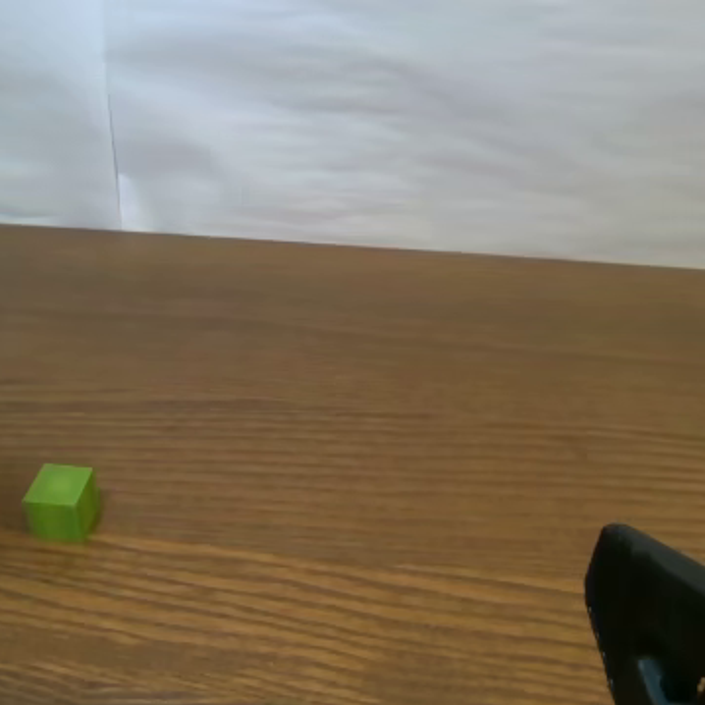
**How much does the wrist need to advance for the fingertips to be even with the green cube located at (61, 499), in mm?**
164 mm

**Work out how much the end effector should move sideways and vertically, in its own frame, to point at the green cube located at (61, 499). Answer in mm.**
Left by 103 mm; down by 131 mm

